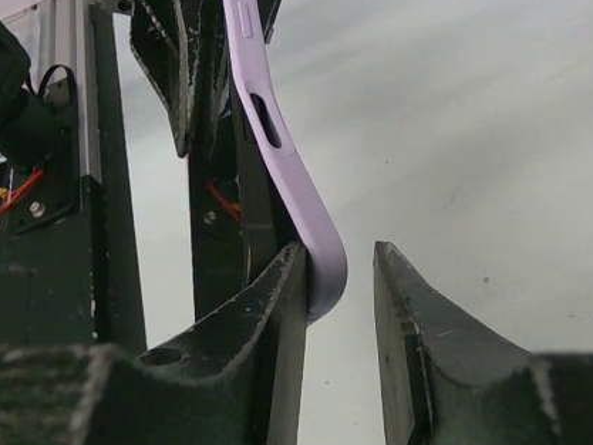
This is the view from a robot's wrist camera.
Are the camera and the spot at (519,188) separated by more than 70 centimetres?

No.

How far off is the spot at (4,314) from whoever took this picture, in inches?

19.5 inches.

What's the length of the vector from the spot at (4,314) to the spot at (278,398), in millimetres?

474 millimetres.

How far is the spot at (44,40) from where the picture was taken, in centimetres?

72.0 centimetres.

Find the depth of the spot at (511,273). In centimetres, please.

36.0 centimetres.

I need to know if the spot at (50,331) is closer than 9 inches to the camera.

No.

